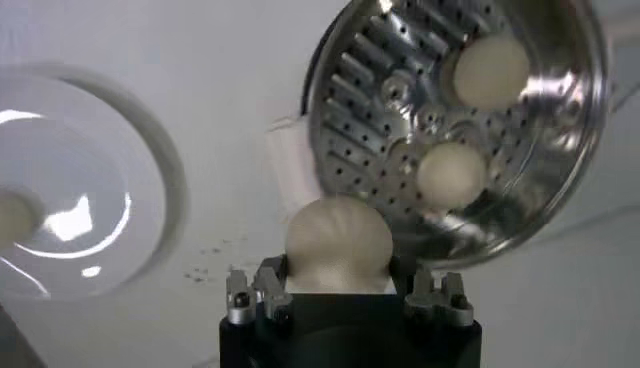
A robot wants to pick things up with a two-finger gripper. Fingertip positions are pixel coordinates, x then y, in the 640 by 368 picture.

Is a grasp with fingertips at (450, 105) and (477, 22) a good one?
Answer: No

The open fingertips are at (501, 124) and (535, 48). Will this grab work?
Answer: No

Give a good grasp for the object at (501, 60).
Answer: [[483, 117], [489, 29]]

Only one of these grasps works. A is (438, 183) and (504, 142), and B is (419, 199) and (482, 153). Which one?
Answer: B

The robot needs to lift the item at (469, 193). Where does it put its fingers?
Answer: [[420, 200], [478, 146]]

